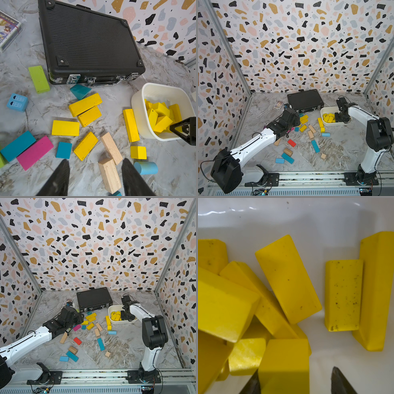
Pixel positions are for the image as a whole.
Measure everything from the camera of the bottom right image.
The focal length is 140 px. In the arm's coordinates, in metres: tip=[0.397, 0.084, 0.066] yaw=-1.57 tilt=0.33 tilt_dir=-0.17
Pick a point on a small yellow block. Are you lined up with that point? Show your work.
Small yellow block: at (284, 372)
Going straight down, the gripper lands at: (299, 375)
Error right in the image ≈ -0.009 m
Error up in the image ≈ 0.014 m
Image right, in the arm's axes = (cos(yaw), sin(yaw)) = (cos(-1.57), sin(-1.57)) = (0.001, -1.000)
Image up, in the arm's axes = (-sin(yaw), cos(yaw)) = (1.000, 0.001)
Move = error right * image right + error up * image up = -0.009 * (0.001, -1.000) + 0.014 * (1.000, 0.001) = (0.014, 0.009) m
Goal = tip + move = (0.397, 0.084) + (0.014, 0.009) = (0.411, 0.093) m
Length of the move = sqrt(0.014^2 + 0.009^2) = 0.017 m
Lined up (within 0.02 m)? 0.017 < 0.02, so yes
